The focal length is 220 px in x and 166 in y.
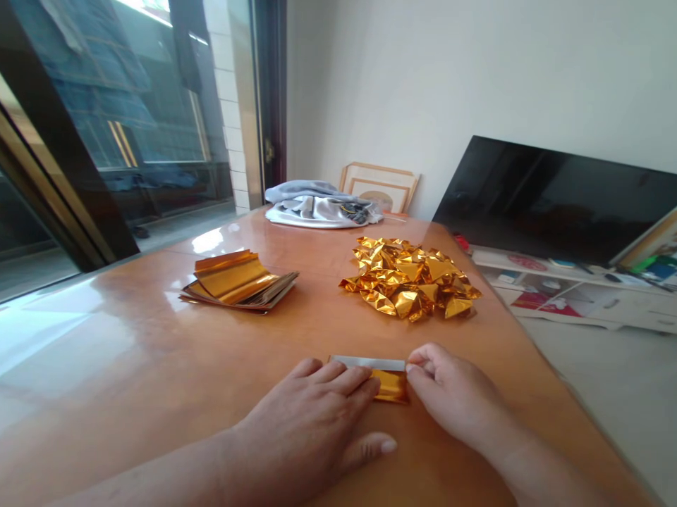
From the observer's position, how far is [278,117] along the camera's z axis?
1.19 m

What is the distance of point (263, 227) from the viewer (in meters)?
1.49

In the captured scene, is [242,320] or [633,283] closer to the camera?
[242,320]

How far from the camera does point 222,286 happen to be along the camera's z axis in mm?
413

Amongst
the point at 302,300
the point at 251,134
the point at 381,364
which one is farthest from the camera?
the point at 251,134

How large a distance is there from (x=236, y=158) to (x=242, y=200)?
301 millimetres

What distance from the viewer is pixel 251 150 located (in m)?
1.26

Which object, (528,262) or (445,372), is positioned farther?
(528,262)

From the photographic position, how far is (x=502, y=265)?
1254mm

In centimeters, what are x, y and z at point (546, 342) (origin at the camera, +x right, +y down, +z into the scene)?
(162.3, 92.4, 150.9)

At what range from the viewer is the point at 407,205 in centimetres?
148.8

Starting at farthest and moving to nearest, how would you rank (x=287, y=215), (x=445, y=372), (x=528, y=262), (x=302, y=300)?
(x=528, y=262)
(x=287, y=215)
(x=302, y=300)
(x=445, y=372)

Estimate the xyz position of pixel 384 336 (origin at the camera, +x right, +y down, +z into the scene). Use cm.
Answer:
(7.7, 18.3, 35.7)

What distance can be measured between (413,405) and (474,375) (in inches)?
3.83

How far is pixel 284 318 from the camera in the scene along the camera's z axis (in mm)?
391

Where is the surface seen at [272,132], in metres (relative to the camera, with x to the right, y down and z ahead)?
(-0.311, -0.795, 1.209)

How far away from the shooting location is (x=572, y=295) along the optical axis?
1.42m

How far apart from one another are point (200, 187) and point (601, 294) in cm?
262.6

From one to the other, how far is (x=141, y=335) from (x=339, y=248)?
465mm

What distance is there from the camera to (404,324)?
1.269ft

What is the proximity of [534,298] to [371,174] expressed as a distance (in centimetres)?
179.7

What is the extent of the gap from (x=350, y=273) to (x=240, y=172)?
127.5 centimetres

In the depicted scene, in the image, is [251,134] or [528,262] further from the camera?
[528,262]
